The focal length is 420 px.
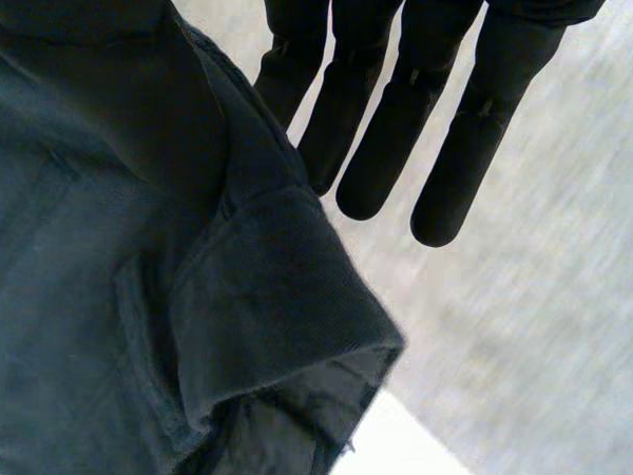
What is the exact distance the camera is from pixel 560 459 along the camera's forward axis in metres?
0.561

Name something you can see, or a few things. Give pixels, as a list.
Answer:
- garment [130,298]

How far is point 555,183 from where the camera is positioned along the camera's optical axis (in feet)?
1.771

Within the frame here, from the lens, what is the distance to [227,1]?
744mm

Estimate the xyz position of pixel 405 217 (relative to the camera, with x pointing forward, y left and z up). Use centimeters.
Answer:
(62.3, -13.3, 2.9)

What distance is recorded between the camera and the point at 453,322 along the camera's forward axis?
0.605 meters

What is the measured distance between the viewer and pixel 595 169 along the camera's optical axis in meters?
0.520

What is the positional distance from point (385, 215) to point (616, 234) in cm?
29.2

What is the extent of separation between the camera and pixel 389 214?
0.632 m

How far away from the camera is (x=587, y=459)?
549 mm

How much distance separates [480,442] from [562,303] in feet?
0.756

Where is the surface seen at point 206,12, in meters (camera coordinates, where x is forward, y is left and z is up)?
(0.766, 0.207, 0.424)

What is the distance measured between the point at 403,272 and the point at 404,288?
0.078 feet

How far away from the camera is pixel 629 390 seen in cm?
52.6

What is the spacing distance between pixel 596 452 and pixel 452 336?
0.221 metres
